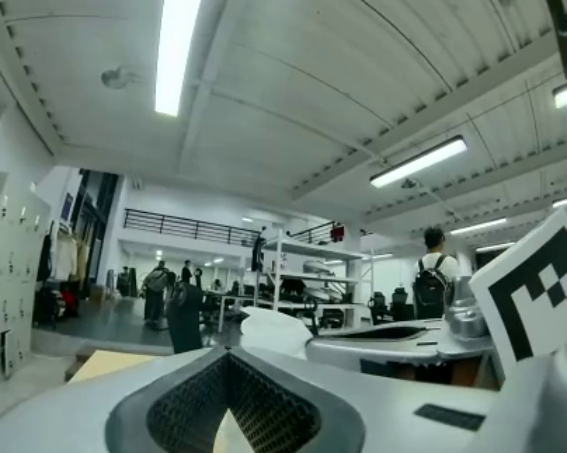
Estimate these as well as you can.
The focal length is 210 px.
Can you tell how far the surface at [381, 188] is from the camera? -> It's 3.468 meters away.
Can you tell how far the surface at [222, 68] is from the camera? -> It's 1.467 meters away.
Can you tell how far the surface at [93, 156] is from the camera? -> It's 2.060 meters away.
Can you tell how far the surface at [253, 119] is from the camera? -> It's 2.070 meters away.
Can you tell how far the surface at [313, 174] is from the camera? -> It's 3.108 meters away.
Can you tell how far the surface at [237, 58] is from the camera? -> It's 1.404 meters away.
